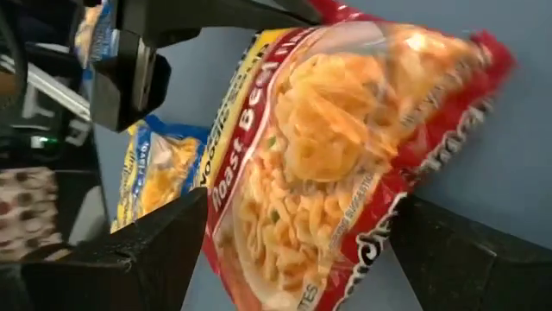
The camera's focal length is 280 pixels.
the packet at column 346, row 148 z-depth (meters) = 0.080
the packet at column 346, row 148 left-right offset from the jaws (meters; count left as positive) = -0.010
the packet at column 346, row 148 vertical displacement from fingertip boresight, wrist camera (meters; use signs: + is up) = 0.029
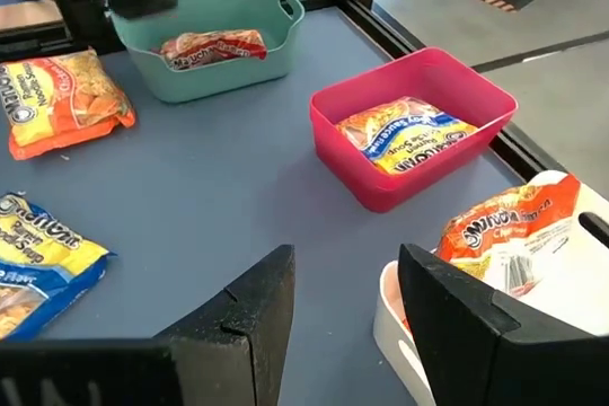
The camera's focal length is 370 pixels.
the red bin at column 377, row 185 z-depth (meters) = 0.322
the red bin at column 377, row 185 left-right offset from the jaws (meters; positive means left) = -0.038
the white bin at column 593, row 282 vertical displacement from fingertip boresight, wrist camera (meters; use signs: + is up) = -0.110
